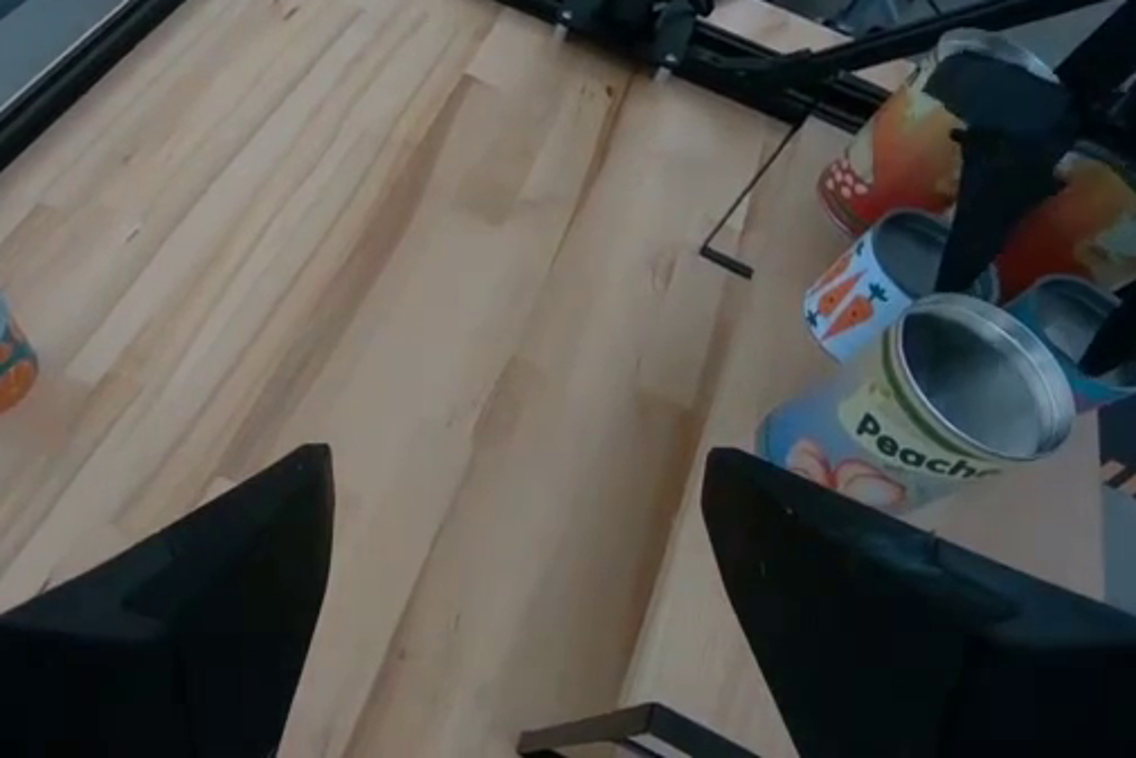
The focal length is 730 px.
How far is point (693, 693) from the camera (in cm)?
28.8
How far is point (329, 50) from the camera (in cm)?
64.7
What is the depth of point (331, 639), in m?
0.411
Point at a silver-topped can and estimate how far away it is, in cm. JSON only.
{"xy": [945, 408], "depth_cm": 26.2}
